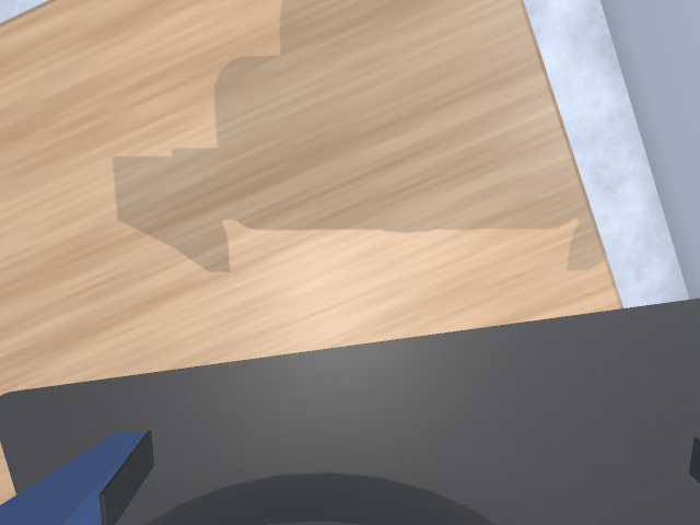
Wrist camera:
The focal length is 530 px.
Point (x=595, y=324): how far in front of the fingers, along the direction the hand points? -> Still 3.3 in.
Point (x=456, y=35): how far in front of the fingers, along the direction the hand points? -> Still 3.2 in.
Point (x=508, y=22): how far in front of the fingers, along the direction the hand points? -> Still 3.2 in.
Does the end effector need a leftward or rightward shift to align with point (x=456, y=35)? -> Easy: right.
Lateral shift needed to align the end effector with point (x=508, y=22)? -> Probably 1.4 in right.
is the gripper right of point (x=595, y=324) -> no
